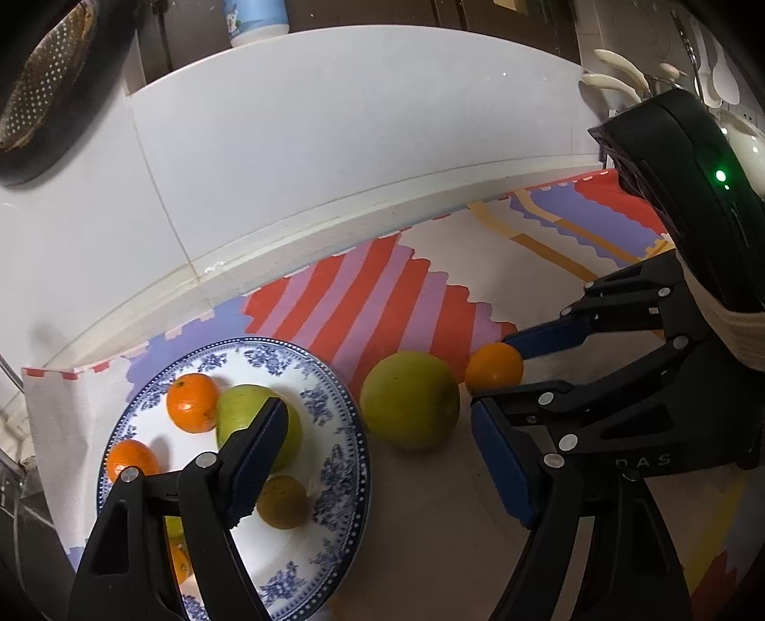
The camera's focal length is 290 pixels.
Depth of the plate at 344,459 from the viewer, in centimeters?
13.5
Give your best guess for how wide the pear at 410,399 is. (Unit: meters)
0.048
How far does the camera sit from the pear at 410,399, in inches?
4.8
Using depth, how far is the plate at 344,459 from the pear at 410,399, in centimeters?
4.8
